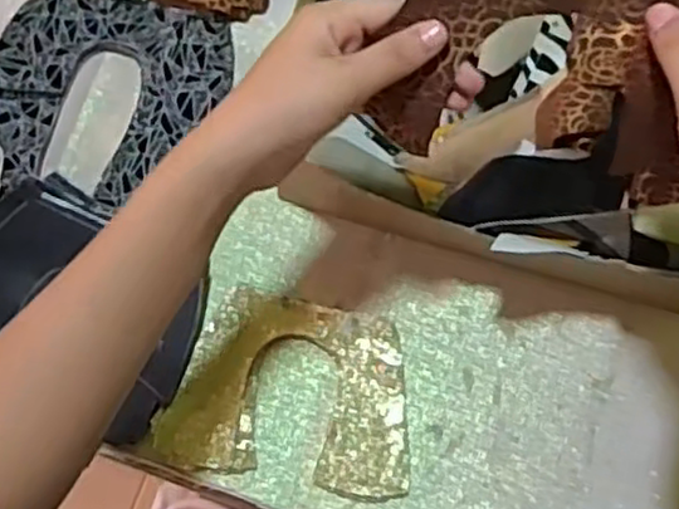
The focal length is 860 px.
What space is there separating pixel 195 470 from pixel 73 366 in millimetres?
247

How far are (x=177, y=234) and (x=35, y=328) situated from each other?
7.3 cm

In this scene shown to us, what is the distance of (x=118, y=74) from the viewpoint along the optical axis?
0.685 m

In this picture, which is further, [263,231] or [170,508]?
[170,508]

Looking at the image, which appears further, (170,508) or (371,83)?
(170,508)

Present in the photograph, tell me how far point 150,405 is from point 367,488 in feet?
0.531

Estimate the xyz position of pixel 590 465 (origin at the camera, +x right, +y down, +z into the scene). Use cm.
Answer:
(17.4, 14.7, 59.5)

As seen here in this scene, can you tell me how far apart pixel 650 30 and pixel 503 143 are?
0.203 m

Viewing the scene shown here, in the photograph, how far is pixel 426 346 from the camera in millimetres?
614

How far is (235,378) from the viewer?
23.97 inches

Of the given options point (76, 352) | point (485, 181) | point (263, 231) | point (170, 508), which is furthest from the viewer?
point (170, 508)

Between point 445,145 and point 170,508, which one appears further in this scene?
point 170,508

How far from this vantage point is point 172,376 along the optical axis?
1.984ft

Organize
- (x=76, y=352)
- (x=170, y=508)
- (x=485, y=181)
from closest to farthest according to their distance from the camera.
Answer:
(x=76, y=352) → (x=485, y=181) → (x=170, y=508)

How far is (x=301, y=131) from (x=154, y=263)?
0.088 meters

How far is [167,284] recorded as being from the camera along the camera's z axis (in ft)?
1.299

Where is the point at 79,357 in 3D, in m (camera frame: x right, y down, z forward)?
(-0.112, 0.045, 0.369)

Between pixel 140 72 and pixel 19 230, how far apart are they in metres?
0.158

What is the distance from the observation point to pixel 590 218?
0.564m

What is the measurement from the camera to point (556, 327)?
62.4cm

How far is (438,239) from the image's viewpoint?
0.555 metres

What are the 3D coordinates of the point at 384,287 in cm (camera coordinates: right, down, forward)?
(3.3, 2.5, 64.0)

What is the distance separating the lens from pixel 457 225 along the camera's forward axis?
545 millimetres
